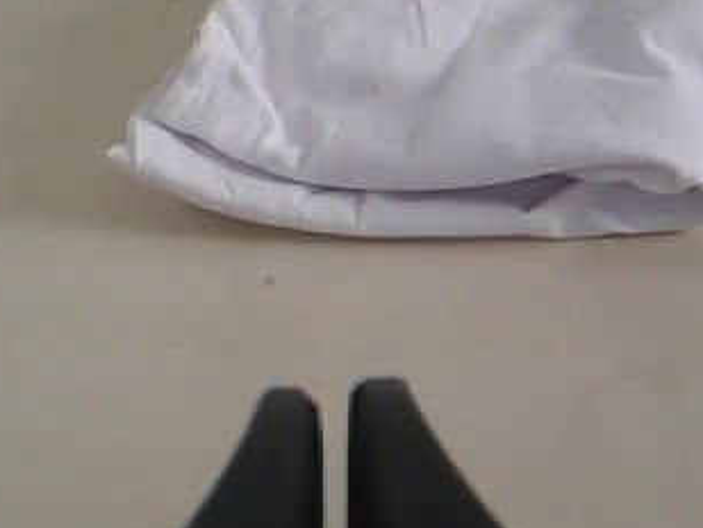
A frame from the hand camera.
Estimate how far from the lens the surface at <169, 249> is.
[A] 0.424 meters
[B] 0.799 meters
A

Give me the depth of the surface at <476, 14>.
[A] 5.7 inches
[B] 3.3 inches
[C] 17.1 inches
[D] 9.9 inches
C

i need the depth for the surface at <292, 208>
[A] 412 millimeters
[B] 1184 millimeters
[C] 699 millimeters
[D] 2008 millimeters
A

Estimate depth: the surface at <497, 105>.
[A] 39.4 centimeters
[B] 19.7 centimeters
A

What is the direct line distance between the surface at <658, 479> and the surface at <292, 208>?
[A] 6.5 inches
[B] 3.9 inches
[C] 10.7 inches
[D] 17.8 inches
A

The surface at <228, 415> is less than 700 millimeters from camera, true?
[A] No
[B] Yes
B

